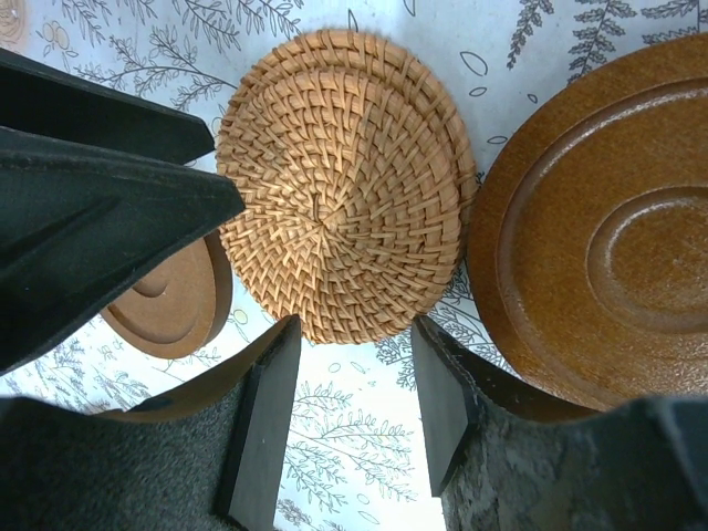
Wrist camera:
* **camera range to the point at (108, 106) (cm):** 14
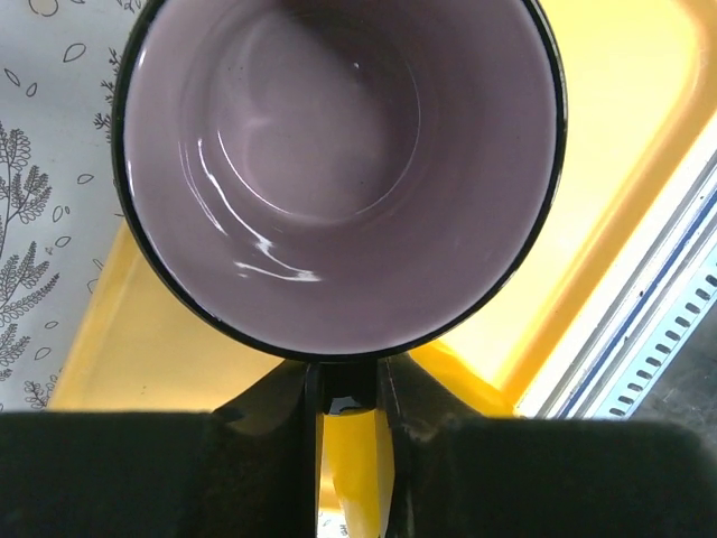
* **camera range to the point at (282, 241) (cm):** 12
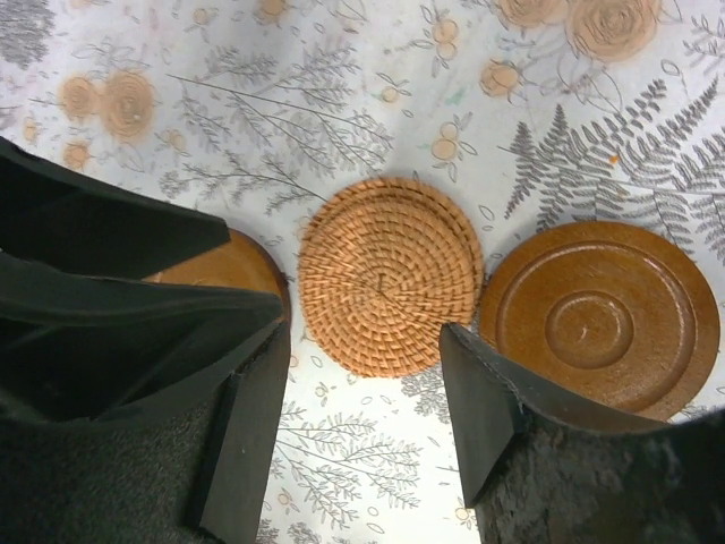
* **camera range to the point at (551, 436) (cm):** 6
